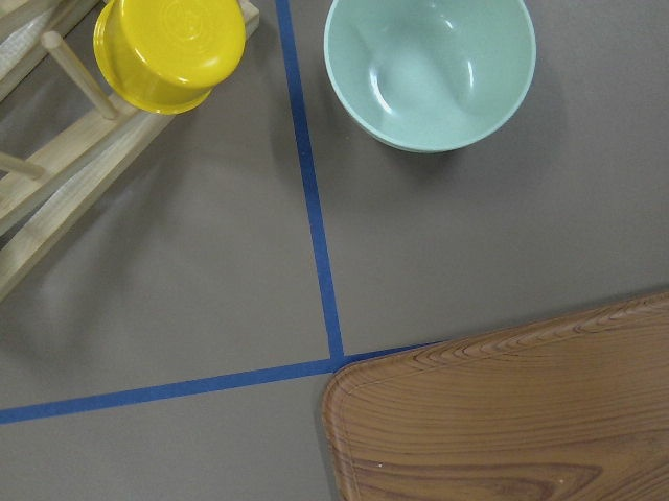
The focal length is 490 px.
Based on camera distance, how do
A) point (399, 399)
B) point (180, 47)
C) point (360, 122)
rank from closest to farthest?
point (180, 47) < point (360, 122) < point (399, 399)

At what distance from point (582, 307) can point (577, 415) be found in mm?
77

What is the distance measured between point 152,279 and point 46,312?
3.09 inches

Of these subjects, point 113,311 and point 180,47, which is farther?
point 113,311

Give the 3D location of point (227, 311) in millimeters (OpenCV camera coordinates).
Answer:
(-78, 42, 351)

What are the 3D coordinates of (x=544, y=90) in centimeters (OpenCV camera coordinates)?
(15.8, -12.4, 36.8)

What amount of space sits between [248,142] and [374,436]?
230mm

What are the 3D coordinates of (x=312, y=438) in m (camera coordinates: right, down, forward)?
(-0.016, 0.132, 0.346)

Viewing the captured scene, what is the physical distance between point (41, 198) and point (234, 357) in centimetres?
16.1

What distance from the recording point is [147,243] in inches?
13.88

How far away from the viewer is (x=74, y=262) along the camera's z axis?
13.79 inches

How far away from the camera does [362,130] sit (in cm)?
36.3

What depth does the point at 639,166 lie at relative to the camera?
365 millimetres

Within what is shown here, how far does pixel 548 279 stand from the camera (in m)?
0.36

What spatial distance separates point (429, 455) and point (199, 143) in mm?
278

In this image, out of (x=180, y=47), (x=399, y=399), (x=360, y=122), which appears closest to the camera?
(x=180, y=47)

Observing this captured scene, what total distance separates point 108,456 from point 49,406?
0.06 meters

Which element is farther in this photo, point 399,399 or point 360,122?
point 399,399

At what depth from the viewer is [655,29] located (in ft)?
1.22

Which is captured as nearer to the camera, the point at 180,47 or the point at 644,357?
the point at 180,47

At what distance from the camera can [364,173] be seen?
0.36 metres

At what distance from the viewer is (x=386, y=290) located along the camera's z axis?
35.5 cm

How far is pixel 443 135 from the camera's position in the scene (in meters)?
0.34
